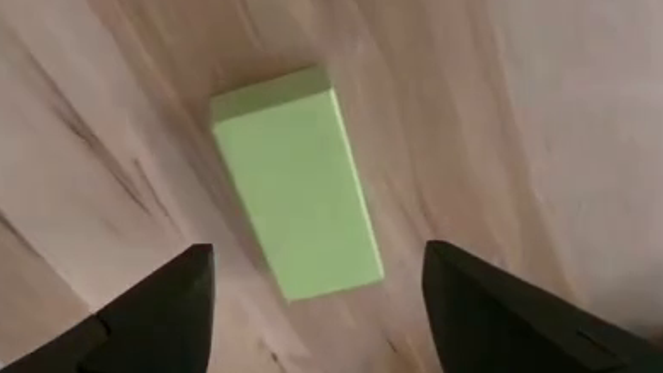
Operator: How far does the camera sit from the lime green bar at [297, 183] (millimetres)? Number only.
Robot: 134
Operator: How far does the camera sit from the point at [162, 205] (millimetres)? Number only.
Robot: 151
Operator: How far does the camera sit from the point at [34, 295] (millimetres)? Number only.
Robot: 166
Operator: How far does the camera sit from the point at [592, 286] (millimetres)? Number only.
Robot: 190
